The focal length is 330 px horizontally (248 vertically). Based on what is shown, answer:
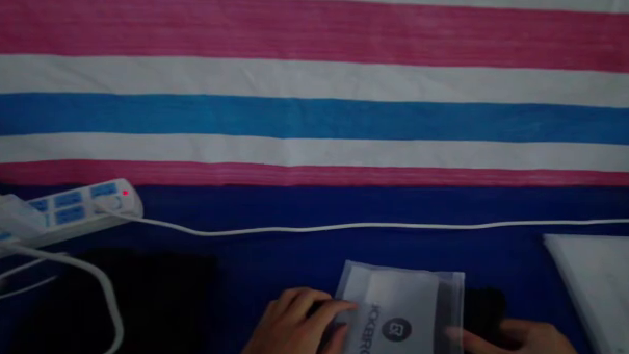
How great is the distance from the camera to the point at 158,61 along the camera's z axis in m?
0.431

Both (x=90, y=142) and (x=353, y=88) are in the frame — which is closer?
(x=353, y=88)

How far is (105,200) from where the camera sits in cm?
46.6

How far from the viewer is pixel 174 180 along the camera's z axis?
55.0 cm

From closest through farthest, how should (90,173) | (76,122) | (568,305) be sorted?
(568,305)
(76,122)
(90,173)

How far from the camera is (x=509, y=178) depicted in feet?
1.697

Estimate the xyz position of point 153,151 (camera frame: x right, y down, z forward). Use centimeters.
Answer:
(-23.7, -4.6, 52.0)

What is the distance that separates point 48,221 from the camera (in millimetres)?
448

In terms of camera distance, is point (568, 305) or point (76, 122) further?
point (76, 122)

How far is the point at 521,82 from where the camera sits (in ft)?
1.340

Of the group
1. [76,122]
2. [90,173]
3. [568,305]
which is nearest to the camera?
[568,305]

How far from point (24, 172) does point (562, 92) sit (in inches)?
30.47

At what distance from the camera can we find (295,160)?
522 millimetres

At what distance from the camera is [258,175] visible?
1.776ft

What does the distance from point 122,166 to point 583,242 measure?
2.161ft

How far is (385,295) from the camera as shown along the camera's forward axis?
1.136 ft

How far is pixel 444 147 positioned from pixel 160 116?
40.6cm

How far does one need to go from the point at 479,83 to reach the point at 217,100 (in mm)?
330

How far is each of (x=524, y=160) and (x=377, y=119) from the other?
9.69 inches

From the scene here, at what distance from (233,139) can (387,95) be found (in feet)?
0.754

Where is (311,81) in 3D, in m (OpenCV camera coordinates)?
(-0.002, -0.154, 0.436)

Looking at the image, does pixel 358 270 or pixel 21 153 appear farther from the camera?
pixel 21 153

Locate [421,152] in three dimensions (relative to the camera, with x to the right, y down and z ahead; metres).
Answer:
(0.162, -0.047, 0.503)
